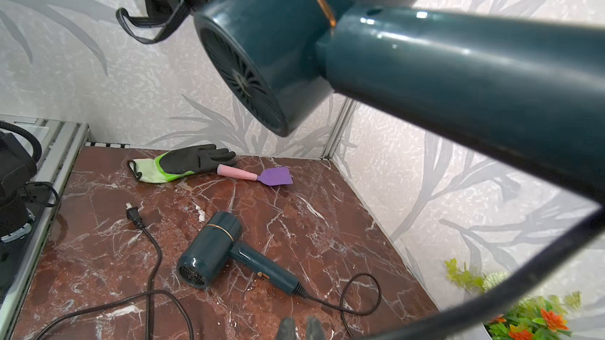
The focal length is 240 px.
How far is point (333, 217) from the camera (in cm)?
65.4
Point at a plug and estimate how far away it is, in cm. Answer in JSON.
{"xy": [131, 209], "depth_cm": 44.5}
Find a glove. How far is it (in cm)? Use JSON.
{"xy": [177, 163], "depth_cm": 58.0}
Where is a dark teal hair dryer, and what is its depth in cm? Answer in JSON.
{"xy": [537, 93], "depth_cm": 5.8}
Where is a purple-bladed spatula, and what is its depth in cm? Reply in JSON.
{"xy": [273, 176], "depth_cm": 67.0}
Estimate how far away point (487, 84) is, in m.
0.064
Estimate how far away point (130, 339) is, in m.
0.330
